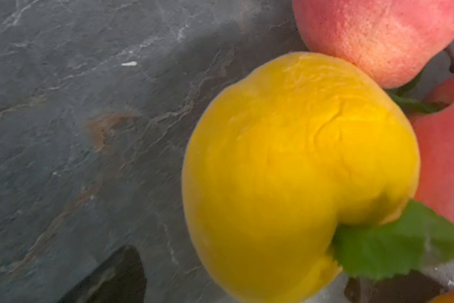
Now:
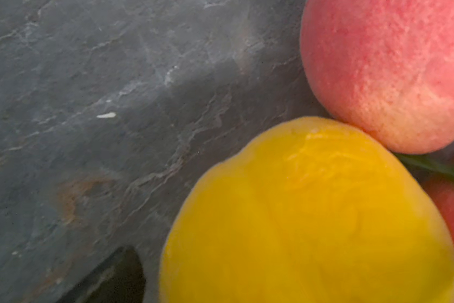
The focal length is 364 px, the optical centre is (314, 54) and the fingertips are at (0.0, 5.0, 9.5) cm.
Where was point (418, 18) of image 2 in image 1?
out of view
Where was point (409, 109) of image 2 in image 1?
[380, 38]
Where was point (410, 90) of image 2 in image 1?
[380, 22]
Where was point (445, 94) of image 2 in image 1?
[407, 23]
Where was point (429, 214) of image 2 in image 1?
[396, 110]
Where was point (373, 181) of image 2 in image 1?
[352, 83]
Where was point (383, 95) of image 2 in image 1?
[360, 28]
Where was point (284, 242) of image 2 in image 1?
[285, 122]
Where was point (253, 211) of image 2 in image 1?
[260, 102]
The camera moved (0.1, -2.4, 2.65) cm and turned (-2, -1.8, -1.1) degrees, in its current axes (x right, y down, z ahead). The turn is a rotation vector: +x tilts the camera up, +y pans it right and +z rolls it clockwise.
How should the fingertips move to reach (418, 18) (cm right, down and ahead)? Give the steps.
Match in image 1: out of view, so can't triangulate
Estimated depth ≈ 9.8 cm
Right of the camera = (x - centre x) * depth / focal length = (418 - 314) * 9.8 / 364 = 2.8 cm
Down from the camera = (y - centre y) * depth / focal length = (18 - 54) * 9.8 / 364 = -1.0 cm
From the fingertips = (right, down, depth) - fingertips = (2.8, -1.0, 9.8) - (0.0, 5.0, 9.5) = (2.8, -6.0, 0.3) cm
Would the fingertips close on that exact spot? no
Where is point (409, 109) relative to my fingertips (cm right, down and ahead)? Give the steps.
Match in image 1: (380, 38)
Lens distortion: small
Corrected for the turn = (380, 38) rotated by (2, 1.8, 1.1) degrees = (392, 26)
Disparity in y = 26 - 109 = -83 px
Pixels from centre = 26 - 54 = -28 px
Depth = (focal length * move down - pixels from centre * move ahead) / disparity = (364 * (-2.4) - (-28) * 2.65) / (-83) = (-873.6 - (-74.2)) / (-83) = -799.4 / (-83) = 9.6 cm
Right of the camera = (x - centre x) * depth / focal length = (409 - 314) * 9.6 / 364 = 2.5 cm
Down from the camera = (y - centre y) * depth / focal length = (109 - 54) * 9.6 / 364 = 1.5 cm
From the fingertips = (right, down, depth) - fingertips = (2.5, 1.5, 9.6) - (0.0, 5.0, 9.5) = (2.5, -3.5, 0.1) cm
Would the fingertips close on that exact spot? no
